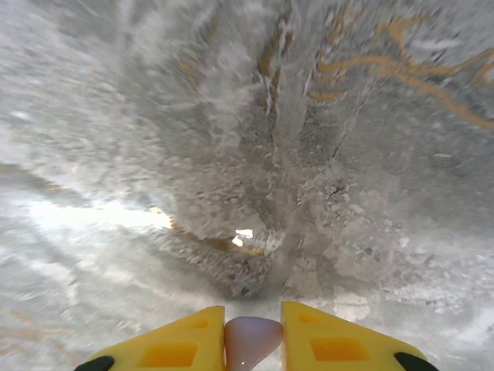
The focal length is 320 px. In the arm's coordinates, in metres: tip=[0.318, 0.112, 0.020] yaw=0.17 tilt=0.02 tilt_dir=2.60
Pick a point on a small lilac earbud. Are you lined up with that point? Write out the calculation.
Small lilac earbud: pixel (250, 340)
Spot straight below the gripper: (253, 320)
Gap right in the image ≈ -0.001 m
Gap up in the image ≈ 0.001 m
Image right, in the arm's axes = (cos(yaw), sin(yaw)) = (cos(0.17), sin(0.17)) = (0.986, 0.169)
Image up, in the arm's axes = (-sin(yaw), cos(yaw)) = (-0.169, 0.986)
Move = gap right × image right + gap up × image up = -0.001 × (0.986, 0.169) + 0.001 × (-0.169, 0.986) = (-0.001, 0.001) m
New position = tip + move = (0.318, 0.112) + (-0.001, 0.001) = (0.317, 0.113) m
Distance to move = √((-0.001)² + 0.001²) = 0.001 m
Lined up (within 0.02 m)? 0.001 < 0.02, so yes
